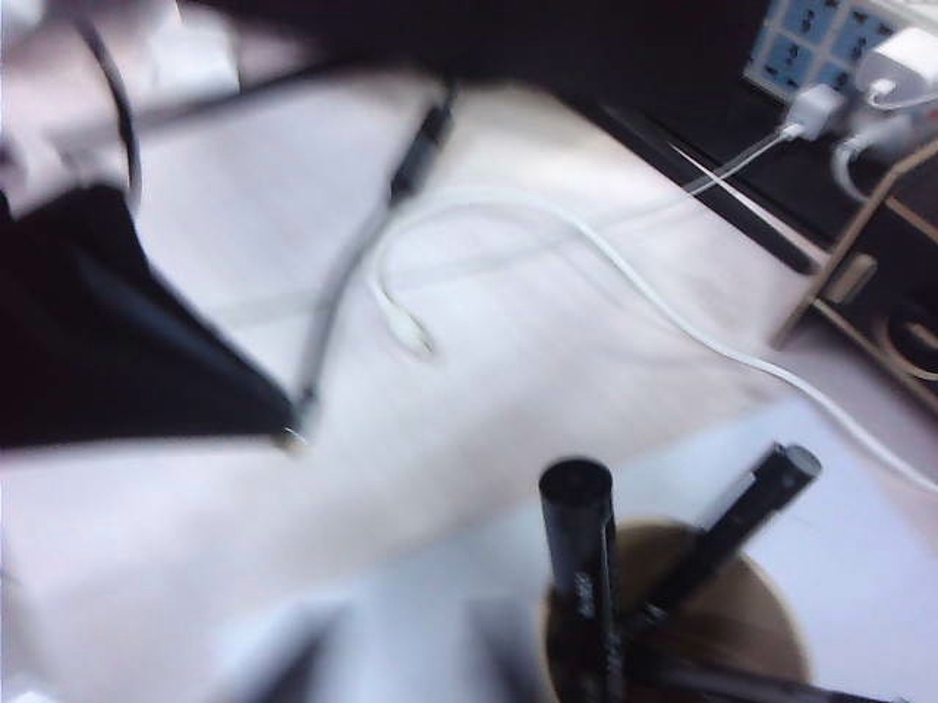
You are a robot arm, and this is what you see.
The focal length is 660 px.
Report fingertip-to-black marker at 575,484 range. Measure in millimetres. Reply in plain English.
The gap between the jaw tips and the black marker at 575,484 is about 77 millimetres.
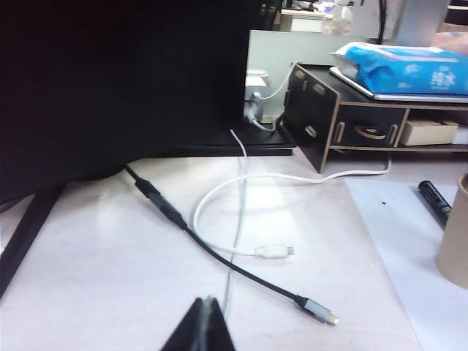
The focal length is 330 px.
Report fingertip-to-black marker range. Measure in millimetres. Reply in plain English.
The gap between the jaw tips and the black marker is about 432 millimetres.
